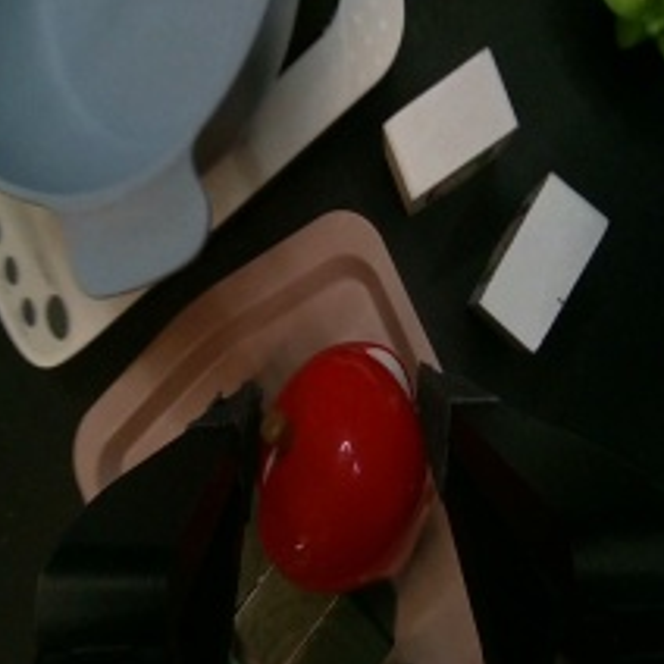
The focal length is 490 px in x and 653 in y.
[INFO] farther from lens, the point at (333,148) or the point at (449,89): point at (333,148)
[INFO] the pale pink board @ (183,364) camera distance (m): 0.20
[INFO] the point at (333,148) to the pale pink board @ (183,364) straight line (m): 0.09
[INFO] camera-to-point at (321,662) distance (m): 0.15
